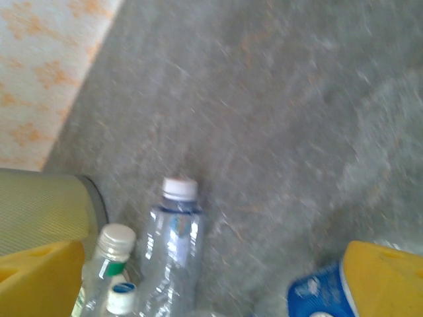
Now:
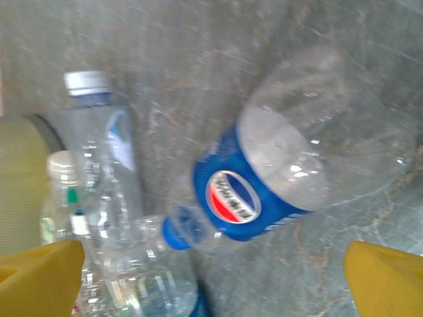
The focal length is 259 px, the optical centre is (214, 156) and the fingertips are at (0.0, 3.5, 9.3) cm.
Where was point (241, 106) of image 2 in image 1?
[309, 248]
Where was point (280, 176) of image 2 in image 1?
out of view
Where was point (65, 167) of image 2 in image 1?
[115, 241]
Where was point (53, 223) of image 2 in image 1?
[84, 293]
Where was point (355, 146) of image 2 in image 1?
out of view
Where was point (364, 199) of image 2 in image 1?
out of view
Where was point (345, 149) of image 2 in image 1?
out of view
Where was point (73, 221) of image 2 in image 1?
[108, 297]
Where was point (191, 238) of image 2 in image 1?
out of view
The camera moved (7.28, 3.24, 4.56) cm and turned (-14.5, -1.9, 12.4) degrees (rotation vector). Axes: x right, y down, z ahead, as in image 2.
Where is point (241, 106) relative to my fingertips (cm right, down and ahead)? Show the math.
Same point in image 1: (309, 248)
Lens distortion: small
Without the rotation = (309, 248) rotated by (14.5, 1.9, -12.4) degrees = (324, 158)
Disparity in x = 324 − 241 = 83 px
Pixels from centre = 324 − 214 = 110 px
Depth = (focal length × move right − pixels from centre × move ahead) / disparity = (259 × 7.28 − 110 × 4.56) / 83 = (1885.52 − 501.6) / 83 = 1383.92 / 83 = 16.7 cm
Right of the camera = (x − centre x) × depth / focal length = (241 − 214) × 16.7 / 259 = 1.7 cm
Down from the camera = (y − centre y) × depth / focal length = (106 − 156) × 16.7 / 259 = -3.2 cm
From the fingertips = (right, down, depth) − fingertips = (1.7, -3.2, 16.7) − (0.0, 3.5, 9.3) = (1.7, -6.7, 7.4) cm
Would closing now pinch that exact spot? no
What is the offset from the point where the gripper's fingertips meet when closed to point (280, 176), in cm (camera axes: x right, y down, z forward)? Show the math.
Same point in image 1: out of view, so can't triangulate
Depth ≈ 9.9 cm
Right of the camera = (x − centre x) × depth / focal length = (280 − 214) × 9.9 / 259 = 2.5 cm
Down from the camera = (y − centre y) × depth / focal length = (176 − 156) × 9.9 / 259 = 0.8 cm
From the fingertips = (right, down, depth) − fingertips = (2.5, 0.8, 9.9) − (0.0, 3.5, 9.3) = (2.5, -2.7, 0.6) cm
Would closing now pinch that exact spot? no
